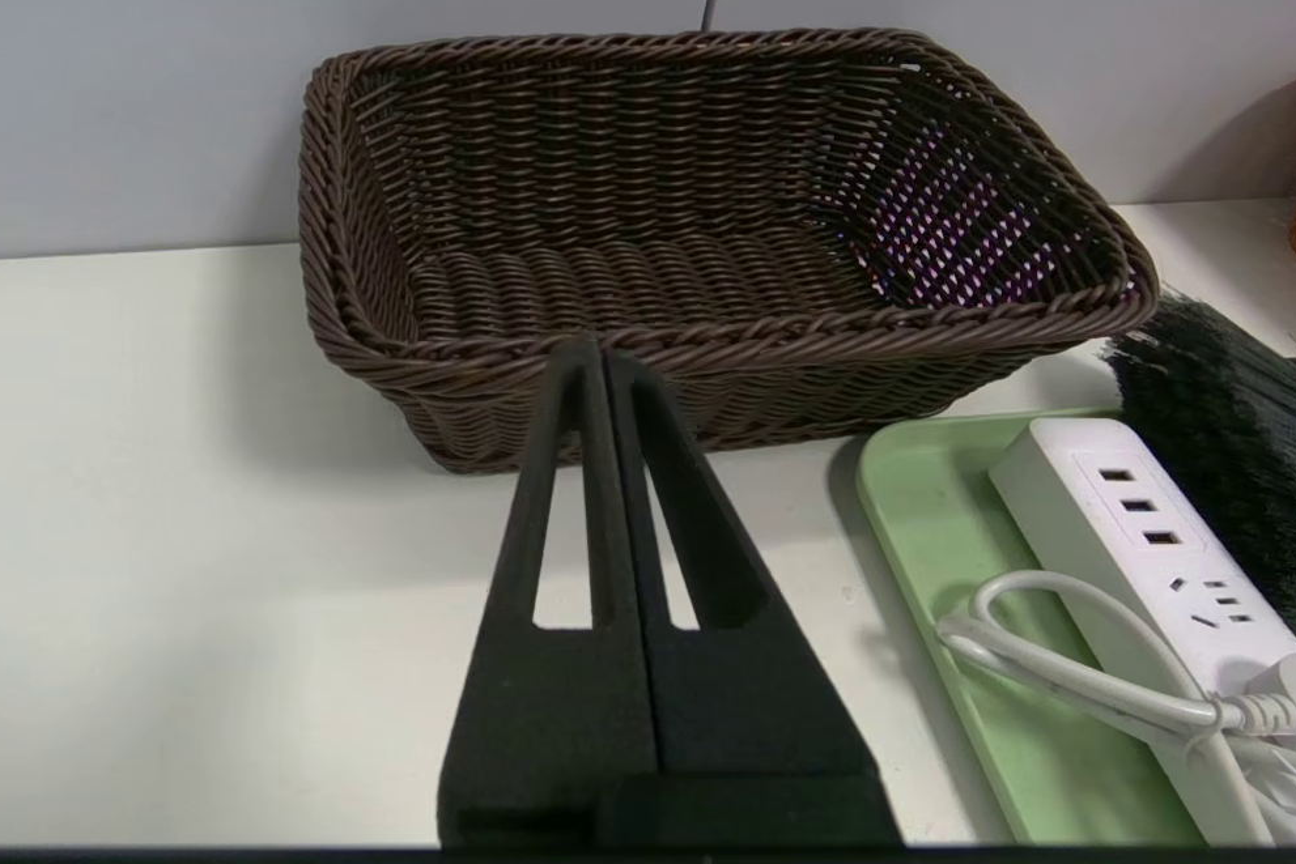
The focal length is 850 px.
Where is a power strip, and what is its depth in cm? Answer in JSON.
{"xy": [1113, 528], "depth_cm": 29.5}
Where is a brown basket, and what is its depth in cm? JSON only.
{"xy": [776, 205], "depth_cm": 44.5}
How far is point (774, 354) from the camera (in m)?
0.263
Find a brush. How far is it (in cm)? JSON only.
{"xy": [1246, 415], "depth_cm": 30.4}
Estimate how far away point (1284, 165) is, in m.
0.491
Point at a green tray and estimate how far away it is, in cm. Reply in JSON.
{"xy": [1079, 780], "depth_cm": 26.8}
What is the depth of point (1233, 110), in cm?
45.8
